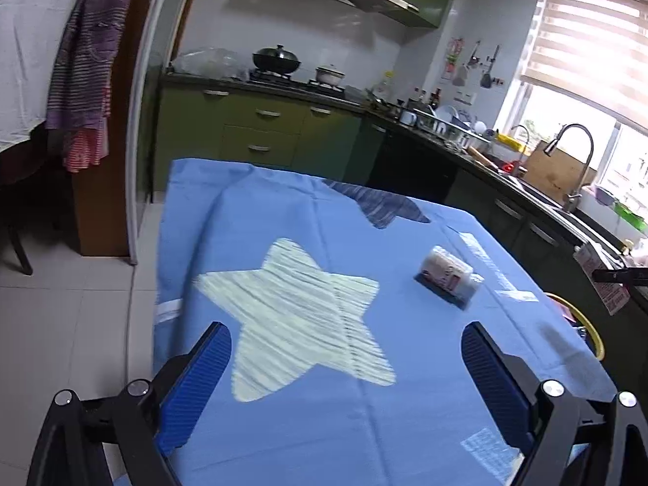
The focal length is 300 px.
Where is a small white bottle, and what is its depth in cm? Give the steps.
Location: (448, 273)
Edge pixels: (441, 288), (460, 259)
Apparent span = √((460 − 441)² + (288 − 259)²) = 35 px
Physical span ≈ 4.6 cm
Depth = focal length × physical span ÷ apparent span = 300 × 4.6 ÷ 35 = 39.4 cm
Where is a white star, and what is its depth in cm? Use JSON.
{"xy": [294, 316], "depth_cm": 28.4}
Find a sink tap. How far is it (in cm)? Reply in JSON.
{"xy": [592, 142], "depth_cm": 97.4}
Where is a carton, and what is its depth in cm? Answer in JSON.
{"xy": [601, 281], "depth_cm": 31.4}
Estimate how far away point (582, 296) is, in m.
0.759
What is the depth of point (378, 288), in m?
0.362
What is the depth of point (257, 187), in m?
0.471
